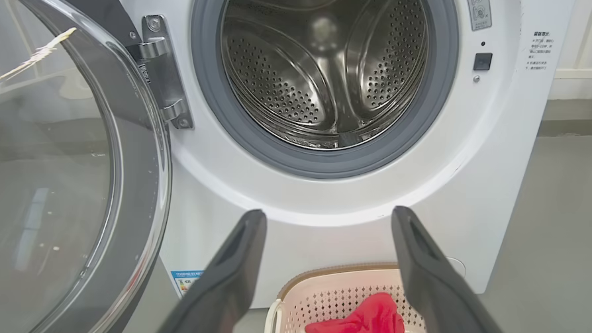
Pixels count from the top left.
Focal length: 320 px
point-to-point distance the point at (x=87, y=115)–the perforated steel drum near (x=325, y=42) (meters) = 0.58
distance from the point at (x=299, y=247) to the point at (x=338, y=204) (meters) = 0.10
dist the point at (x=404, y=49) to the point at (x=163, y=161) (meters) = 0.63
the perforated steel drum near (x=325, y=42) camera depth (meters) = 0.77
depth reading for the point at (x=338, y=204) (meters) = 0.52
